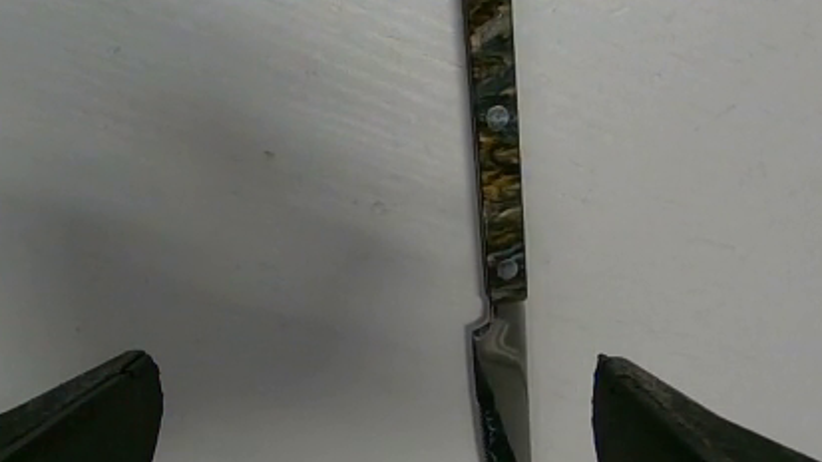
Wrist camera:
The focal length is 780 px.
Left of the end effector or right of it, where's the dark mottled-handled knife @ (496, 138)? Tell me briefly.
Compared with the jaws, the dark mottled-handled knife @ (496, 138) is off to the right.
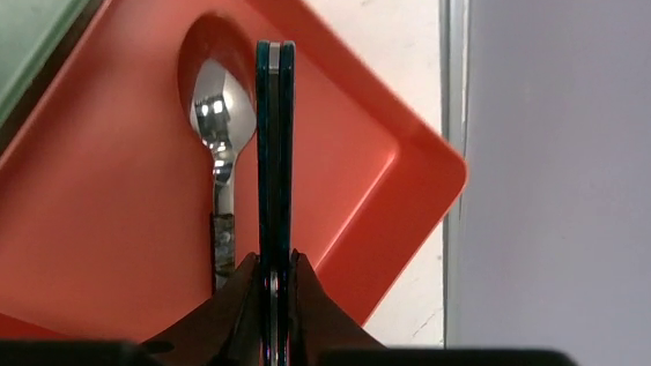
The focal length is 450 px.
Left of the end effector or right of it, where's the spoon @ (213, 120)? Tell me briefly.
Compared with the jaws, the spoon @ (213, 120) is off to the left.
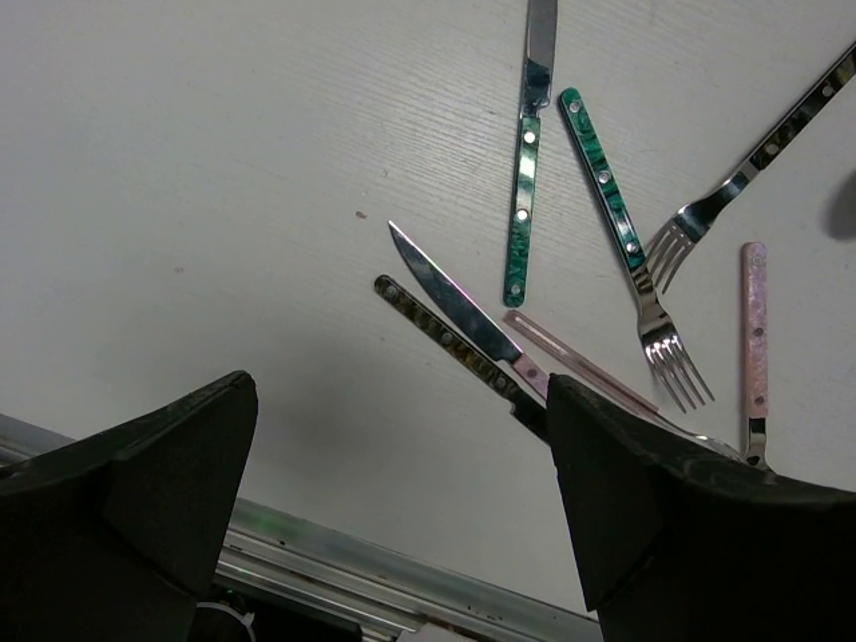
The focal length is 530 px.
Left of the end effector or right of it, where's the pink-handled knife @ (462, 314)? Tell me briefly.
Compared with the jaws, the pink-handled knife @ (462, 314) is off to the right.
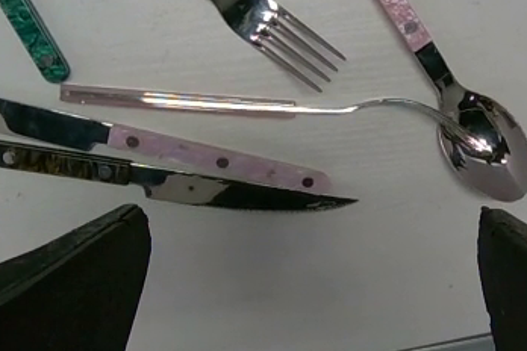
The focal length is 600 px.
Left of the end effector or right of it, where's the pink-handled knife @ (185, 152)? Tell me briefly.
Compared with the jaws, the pink-handled knife @ (185, 152) is off to the left.
